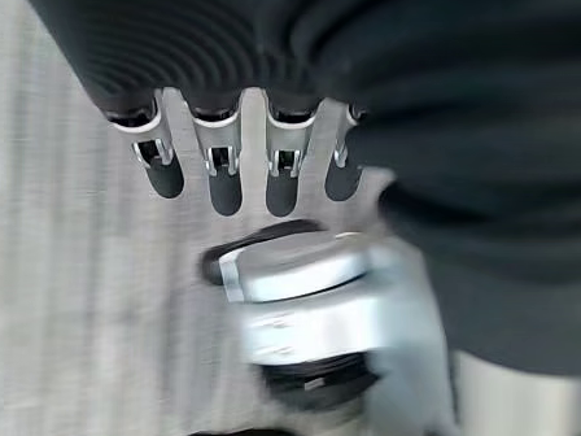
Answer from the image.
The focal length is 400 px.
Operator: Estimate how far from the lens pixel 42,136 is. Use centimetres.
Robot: 48.1 cm
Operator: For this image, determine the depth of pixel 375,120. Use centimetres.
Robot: 7.2 cm
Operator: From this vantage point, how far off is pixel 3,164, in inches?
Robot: 18.6 in
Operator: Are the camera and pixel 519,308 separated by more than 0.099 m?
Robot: no
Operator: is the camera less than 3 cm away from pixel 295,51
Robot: no
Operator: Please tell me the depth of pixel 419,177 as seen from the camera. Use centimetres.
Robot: 6.7 cm
